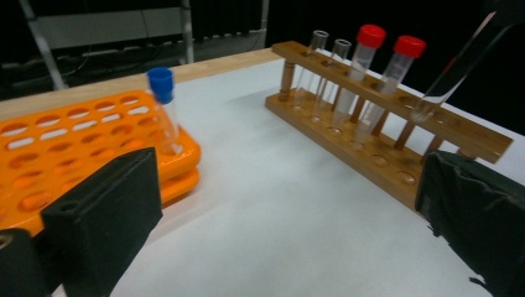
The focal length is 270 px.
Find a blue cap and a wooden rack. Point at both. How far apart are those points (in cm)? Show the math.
Blue cap: at (159, 74), depth ≈ 17.3 cm
Wooden rack: at (381, 159), depth ≈ 28.3 cm
Gap across the image ≈ 20.2 cm
Depth gap = 28.3 - 17.3 = 11.0 cm
Total distance = √(gap across the image² + depth gap²) = √(20.2² + 11.0²) = 23.0 cm
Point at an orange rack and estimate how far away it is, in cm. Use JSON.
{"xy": [61, 141], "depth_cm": 20.7}
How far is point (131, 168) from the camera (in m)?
0.072
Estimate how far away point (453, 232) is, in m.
0.072
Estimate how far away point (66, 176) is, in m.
0.182
